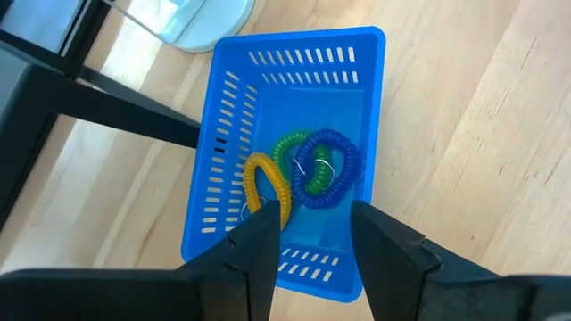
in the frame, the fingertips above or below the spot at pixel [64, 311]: above
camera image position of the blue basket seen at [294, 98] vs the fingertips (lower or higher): higher
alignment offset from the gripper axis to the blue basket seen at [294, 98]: 0.2 inches left / 1.0 inches up
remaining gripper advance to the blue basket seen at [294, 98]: 5.6 inches
